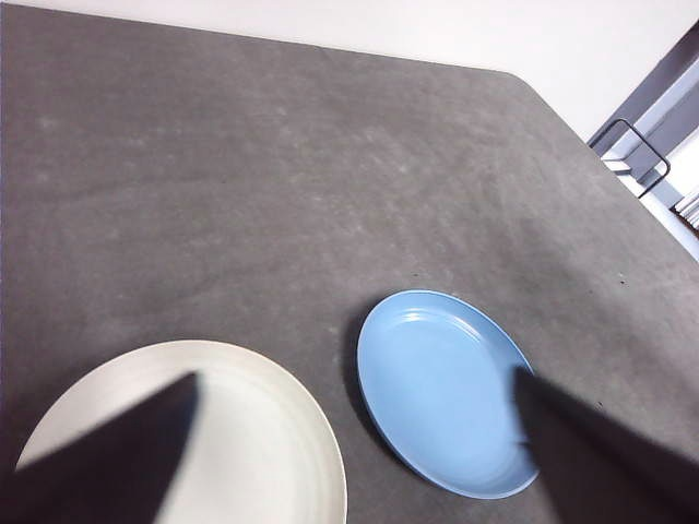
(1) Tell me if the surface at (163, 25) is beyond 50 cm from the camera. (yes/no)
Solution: yes
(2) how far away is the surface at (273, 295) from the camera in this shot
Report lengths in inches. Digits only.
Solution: 18.1
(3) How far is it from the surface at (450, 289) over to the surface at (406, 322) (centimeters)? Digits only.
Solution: 10.1
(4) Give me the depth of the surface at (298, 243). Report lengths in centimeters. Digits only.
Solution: 51.5
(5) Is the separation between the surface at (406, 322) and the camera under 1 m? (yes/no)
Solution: yes
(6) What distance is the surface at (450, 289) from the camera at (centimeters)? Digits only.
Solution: 57.4
